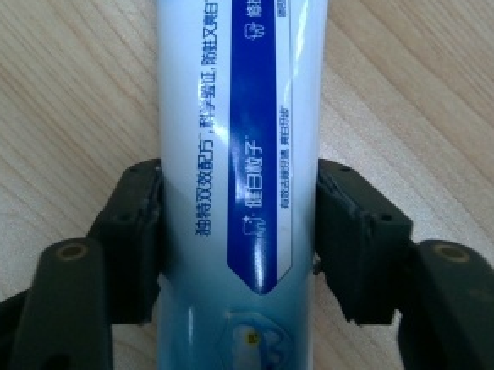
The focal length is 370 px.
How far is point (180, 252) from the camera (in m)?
0.075
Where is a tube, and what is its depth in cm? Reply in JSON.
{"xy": [241, 10], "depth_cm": 9.2}
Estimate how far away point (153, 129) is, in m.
0.116
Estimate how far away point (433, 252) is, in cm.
6.4
